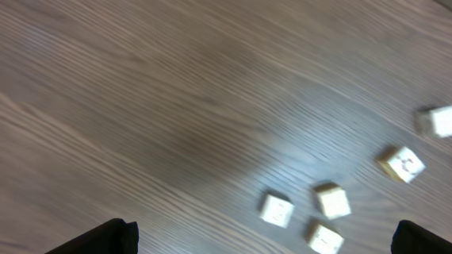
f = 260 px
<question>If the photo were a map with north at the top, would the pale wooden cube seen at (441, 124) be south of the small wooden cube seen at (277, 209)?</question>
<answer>No</answer>
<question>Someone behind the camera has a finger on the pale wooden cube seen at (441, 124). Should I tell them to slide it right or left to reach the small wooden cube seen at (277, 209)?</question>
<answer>Left</answer>
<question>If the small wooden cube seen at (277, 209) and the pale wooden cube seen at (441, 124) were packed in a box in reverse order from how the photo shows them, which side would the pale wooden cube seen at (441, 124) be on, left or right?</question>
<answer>Left</answer>
